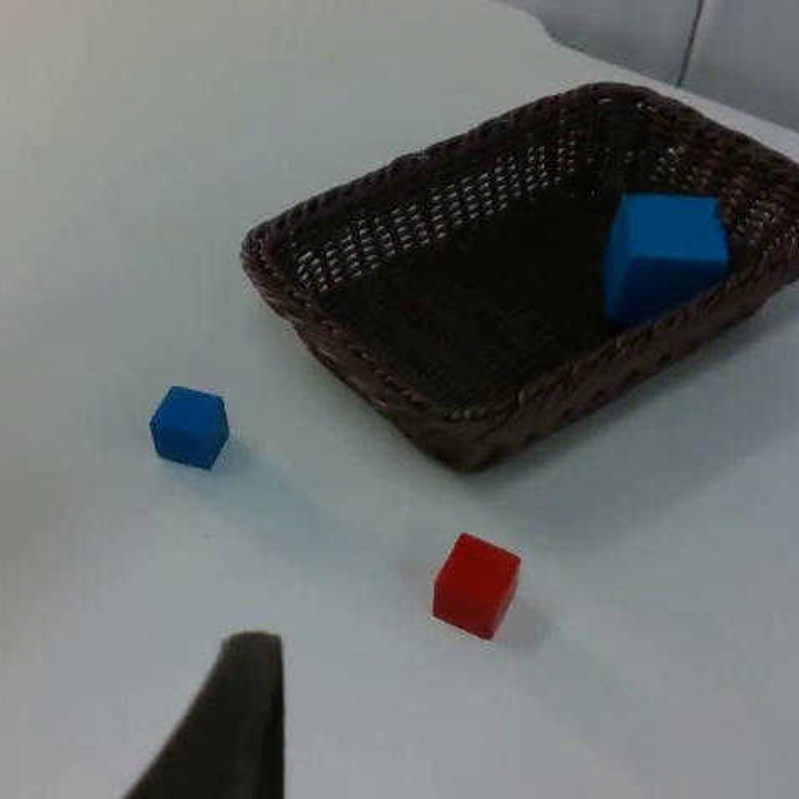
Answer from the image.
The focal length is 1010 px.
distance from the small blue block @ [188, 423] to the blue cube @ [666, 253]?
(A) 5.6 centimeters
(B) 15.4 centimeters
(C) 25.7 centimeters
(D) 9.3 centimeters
(C)
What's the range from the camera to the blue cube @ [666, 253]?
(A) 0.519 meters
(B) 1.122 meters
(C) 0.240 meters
(A)
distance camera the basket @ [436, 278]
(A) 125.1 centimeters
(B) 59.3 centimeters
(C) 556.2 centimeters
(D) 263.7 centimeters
(B)
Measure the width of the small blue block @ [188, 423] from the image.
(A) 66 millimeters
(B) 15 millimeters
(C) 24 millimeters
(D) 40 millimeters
(D)
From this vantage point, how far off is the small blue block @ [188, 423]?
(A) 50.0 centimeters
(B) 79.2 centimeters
(A)
